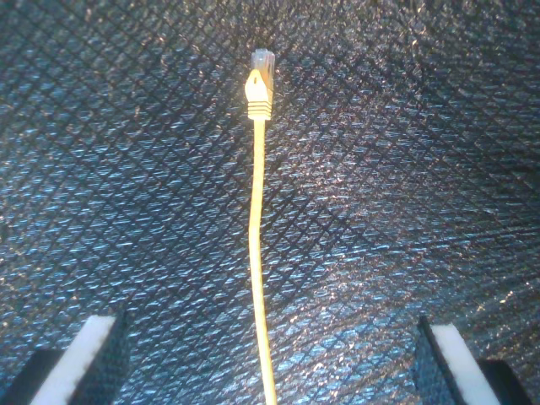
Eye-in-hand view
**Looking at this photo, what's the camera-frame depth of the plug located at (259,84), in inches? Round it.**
11 in.

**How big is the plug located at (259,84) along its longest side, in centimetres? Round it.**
4 cm.

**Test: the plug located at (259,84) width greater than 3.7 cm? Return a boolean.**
False

